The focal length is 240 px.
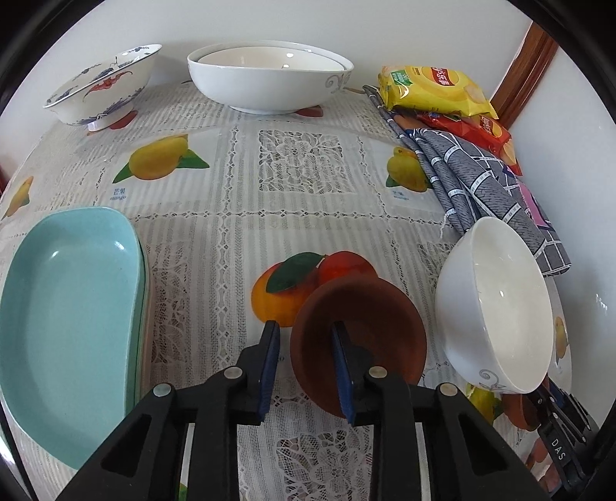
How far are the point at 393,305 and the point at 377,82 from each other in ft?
1.373

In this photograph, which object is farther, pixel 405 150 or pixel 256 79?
pixel 405 150

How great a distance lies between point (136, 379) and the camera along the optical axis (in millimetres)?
70

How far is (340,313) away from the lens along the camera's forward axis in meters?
0.123

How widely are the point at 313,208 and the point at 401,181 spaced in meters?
0.107

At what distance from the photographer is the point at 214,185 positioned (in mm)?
165

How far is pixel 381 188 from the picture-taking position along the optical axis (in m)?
0.199

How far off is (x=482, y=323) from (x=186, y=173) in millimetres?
221

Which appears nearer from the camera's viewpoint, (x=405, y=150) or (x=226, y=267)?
(x=226, y=267)

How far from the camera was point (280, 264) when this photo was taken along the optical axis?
0.147 metres

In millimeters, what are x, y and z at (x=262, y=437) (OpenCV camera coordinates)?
(-22, 90, 101)

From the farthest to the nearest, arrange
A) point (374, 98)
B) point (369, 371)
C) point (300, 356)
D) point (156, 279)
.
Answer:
point (374, 98)
point (156, 279)
point (300, 356)
point (369, 371)

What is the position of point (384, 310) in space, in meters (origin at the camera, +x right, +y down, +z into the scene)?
(0.043, 0.022, 0.121)

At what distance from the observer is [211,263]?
0.138 meters

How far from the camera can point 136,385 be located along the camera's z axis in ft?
0.228

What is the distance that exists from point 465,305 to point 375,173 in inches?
6.04

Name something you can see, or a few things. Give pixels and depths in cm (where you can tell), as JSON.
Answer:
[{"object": "blue-and-red patterned bowl", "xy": [100, 84]}, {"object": "deep white bowl", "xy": [496, 308], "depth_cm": 14.7}, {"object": "tablecloth", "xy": [215, 247], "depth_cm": 14.3}, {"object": "turquoise oval plates", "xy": [65, 308]}, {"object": "wide white bowls", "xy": [269, 81], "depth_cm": 15.9}]

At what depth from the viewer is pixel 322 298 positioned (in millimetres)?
112
